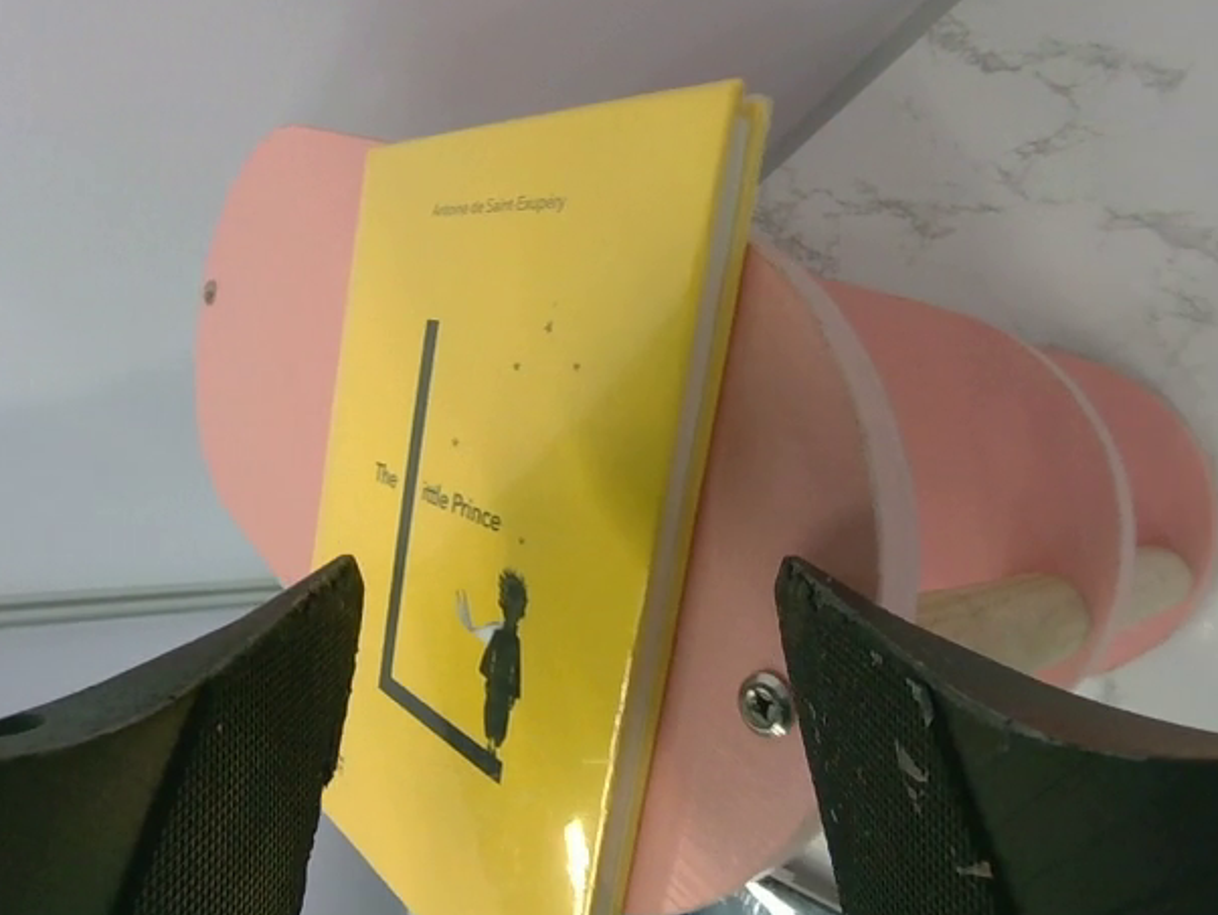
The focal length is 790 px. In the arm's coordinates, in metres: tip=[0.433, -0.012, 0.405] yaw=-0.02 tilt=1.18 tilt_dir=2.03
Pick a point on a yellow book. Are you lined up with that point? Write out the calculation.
Yellow book: at (547, 268)
Spot straight below the gripper: (644, 567)
Error right in the image ≈ -0.027 m
Error up in the image ≈ 0.069 m
Image right, in the arm's axes = (cos(yaw), sin(yaw)) = (cos(-0.02), sin(-0.02)) = (1.000, -0.020)
Image up, in the arm's axes = (-sin(yaw), cos(yaw)) = (0.020, 1.000)
Move = error right · image right + error up · image up = -0.027 · (1.000, -0.020) + 0.069 · (0.020, 1.000) = (-0.026, 0.070) m
New position = tip + move = (0.433, -0.012) + (-0.026, 0.070) = (0.407, 0.058) m
Distance to move = √((-0.026)² + 0.070²) = 0.075 m
Lined up (within 0.02 m)? 0.075 ≥ 0.02, so no
